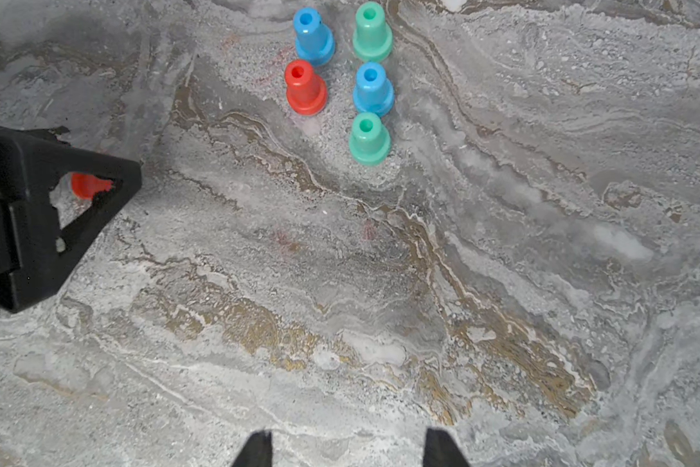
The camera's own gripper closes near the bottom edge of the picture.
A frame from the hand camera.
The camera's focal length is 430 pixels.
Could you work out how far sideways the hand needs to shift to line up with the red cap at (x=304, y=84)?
Left 3.1 cm.
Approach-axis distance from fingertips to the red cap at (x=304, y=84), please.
About 19.8 cm.
